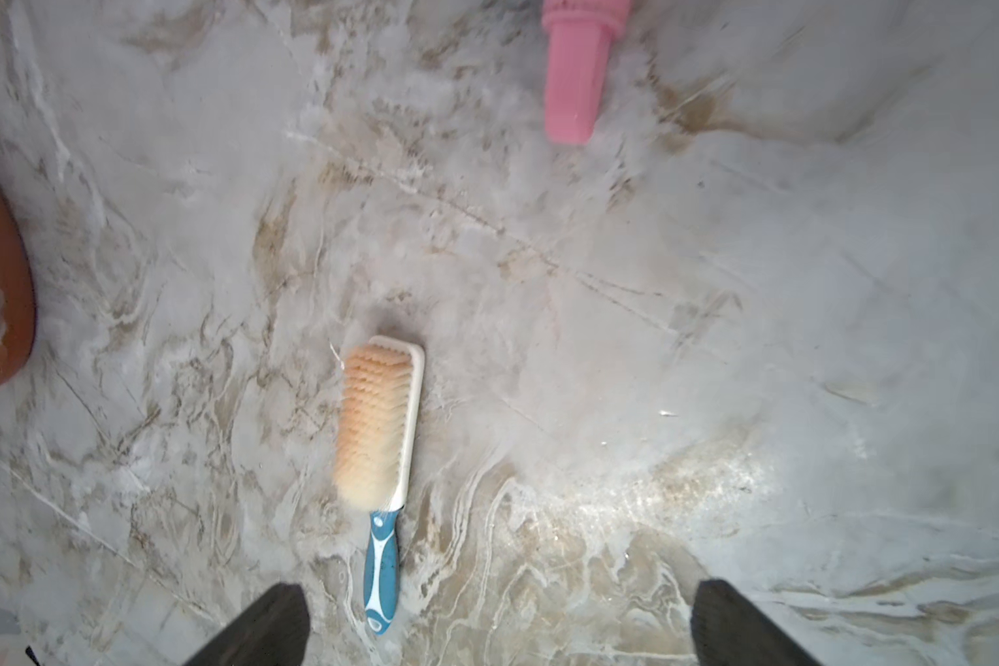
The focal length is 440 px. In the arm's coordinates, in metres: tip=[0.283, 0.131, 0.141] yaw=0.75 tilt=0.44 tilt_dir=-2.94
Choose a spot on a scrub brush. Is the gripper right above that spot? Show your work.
Scrub brush: at (387, 365)
Where the gripper would land: (605, 404)
Gap right in the image: about -0.105 m
Gap up in the image: about 0.014 m
Image right, in the arm's axes = (cos(yaw), sin(yaw)) = (cos(0.75), sin(0.75)) = (0.732, 0.682)
Image up, in the arm's axes = (-sin(yaw), cos(yaw)) = (-0.682, 0.732)
Move = gap right * image right + gap up * image up = -0.105 * (0.732, 0.682) + 0.014 * (-0.682, 0.732) = (-0.086, -0.061) m
Goal = tip + move = (0.283, 0.131) + (-0.086, -0.061) = (0.197, 0.070) m
Length of the move = sqrt((-0.086)^2 + (-0.061)^2) = 0.105 m
Lined up (within 0.02 m)? 0.105 >= 0.02, so no
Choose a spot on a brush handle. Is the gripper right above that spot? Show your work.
Brush handle: at (382, 544)
Where the gripper would land: (605, 404)
Gap right in the image: about -0.126 m
Gap up in the image: about -0.099 m
Image right, in the arm's axes = (cos(yaw), sin(yaw)) = (cos(0.75), sin(0.75)) = (0.732, 0.682)
Image up, in the arm's axes = (-sin(yaw), cos(yaw)) = (-0.682, 0.732)
Move = gap right * image right + gap up * image up = -0.126 * (0.732, 0.682) + (-0.099) * (-0.682, 0.732) = (-0.025, -0.158) m
Goal = tip + move = (0.283, 0.131) + (-0.025, -0.158) = (0.258, -0.027) m
Length of the move = sqrt((-0.025)^2 + (-0.158)^2) = 0.160 m
Lined up (within 0.02 m)? 0.160 >= 0.02, so no
